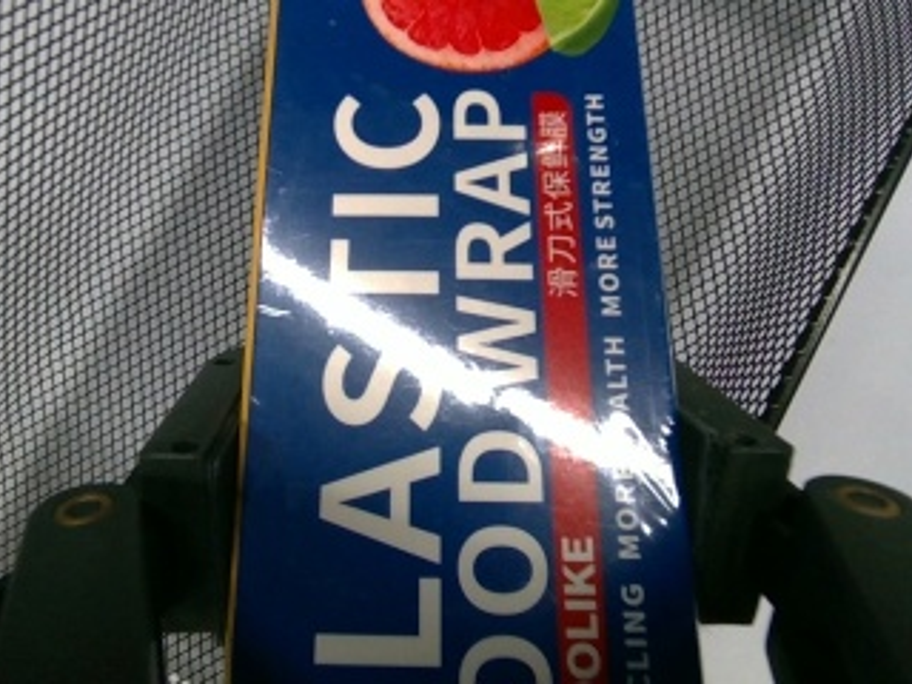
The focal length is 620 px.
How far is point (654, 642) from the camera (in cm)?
6.7
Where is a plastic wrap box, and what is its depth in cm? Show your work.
Location: (465, 371)
Edge pixels: (249, 341), (668, 341)
Apparent size = 668 - 249 = 419 px
Real size ≈ 5.2 cm
Distance from the camera = focal length × real size / apparent size = 620 × 5.2 / 419 = 7.7 cm
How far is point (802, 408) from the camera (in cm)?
18.1
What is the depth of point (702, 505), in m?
0.07
